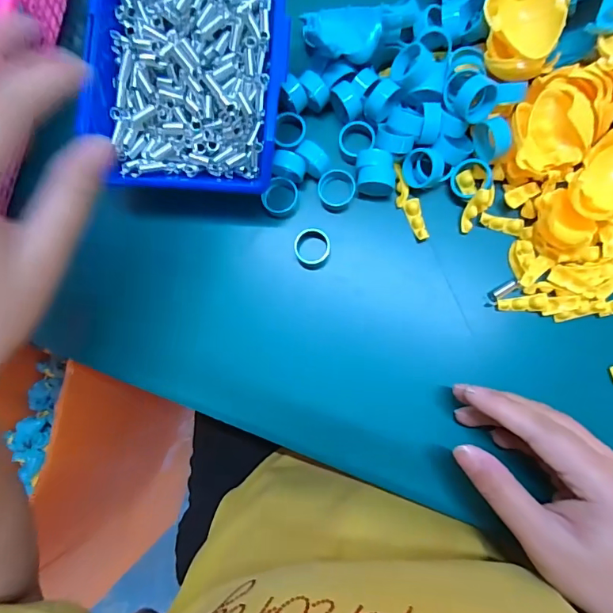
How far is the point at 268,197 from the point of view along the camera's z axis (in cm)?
32.9

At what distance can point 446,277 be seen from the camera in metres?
0.315

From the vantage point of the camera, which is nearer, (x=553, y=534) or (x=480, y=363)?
(x=553, y=534)

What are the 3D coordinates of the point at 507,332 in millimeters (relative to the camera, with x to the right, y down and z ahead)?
(135, 18, 308)

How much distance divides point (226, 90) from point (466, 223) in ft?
0.596

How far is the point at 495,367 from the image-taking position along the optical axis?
12.05 inches

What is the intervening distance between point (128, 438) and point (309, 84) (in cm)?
48.2

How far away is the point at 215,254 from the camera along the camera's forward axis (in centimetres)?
32.6

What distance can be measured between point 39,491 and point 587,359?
0.456 m

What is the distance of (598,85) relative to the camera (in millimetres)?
284

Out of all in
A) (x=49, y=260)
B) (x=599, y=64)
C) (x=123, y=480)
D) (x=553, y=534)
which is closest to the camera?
(x=49, y=260)

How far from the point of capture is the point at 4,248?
0.180 metres

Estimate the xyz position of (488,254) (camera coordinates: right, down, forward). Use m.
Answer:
(0.123, -0.034, 0.314)

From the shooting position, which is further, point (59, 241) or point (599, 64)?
point (599, 64)

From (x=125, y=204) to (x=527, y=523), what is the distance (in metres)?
0.309

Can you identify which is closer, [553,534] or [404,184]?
[553,534]

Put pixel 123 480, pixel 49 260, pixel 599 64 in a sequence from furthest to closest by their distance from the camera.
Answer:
1. pixel 123 480
2. pixel 599 64
3. pixel 49 260

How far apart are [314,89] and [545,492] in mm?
294

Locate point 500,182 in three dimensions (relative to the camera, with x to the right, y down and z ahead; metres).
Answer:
(0.131, -0.083, 0.317)

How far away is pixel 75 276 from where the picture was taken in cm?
28.8

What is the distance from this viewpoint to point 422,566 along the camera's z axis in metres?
0.250

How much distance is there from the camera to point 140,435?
1.997 feet

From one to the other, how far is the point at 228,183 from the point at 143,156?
2.40 inches
